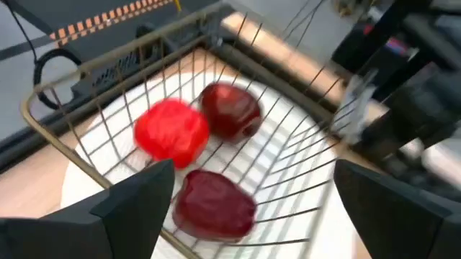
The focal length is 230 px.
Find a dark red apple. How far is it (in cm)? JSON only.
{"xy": [230, 110], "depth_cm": 27.4}
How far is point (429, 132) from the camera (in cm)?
32.3
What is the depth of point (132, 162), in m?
0.276
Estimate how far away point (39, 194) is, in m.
0.232
